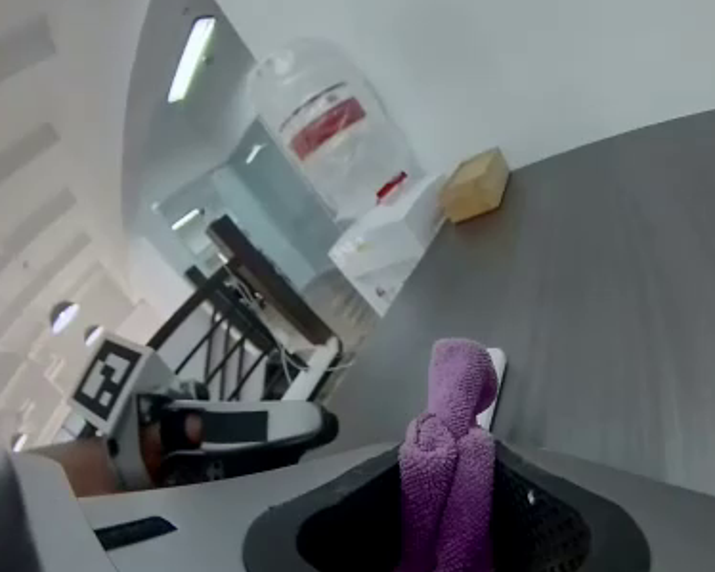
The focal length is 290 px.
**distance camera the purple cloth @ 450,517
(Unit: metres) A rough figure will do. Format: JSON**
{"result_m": 0.07}

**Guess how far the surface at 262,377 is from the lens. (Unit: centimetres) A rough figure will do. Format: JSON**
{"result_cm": 260}

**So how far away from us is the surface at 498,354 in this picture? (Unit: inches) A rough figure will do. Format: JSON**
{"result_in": 10}

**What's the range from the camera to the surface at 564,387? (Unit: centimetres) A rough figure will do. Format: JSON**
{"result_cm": 18}

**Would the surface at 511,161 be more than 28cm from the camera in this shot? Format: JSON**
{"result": true}

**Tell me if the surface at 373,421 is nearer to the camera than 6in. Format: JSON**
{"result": false}

